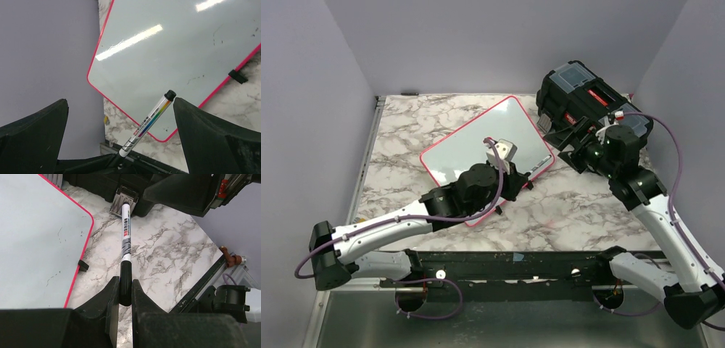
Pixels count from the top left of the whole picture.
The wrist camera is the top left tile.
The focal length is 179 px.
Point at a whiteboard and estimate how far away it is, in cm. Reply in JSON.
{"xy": [185, 37], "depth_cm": 35.1}
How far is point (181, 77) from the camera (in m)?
0.388
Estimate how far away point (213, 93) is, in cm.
36.3
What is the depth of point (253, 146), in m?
0.058
